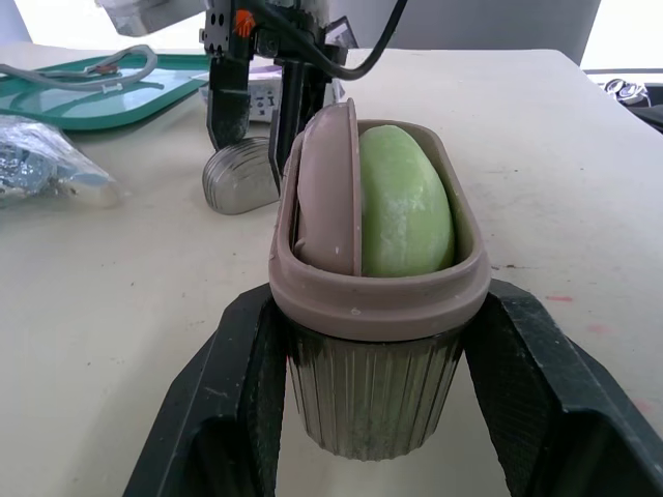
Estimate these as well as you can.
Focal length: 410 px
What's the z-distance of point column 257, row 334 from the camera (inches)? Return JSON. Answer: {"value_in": 2.7}
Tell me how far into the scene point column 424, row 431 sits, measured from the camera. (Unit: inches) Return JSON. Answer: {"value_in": 3.9}
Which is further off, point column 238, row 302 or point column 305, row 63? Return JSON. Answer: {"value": "point column 305, row 63"}
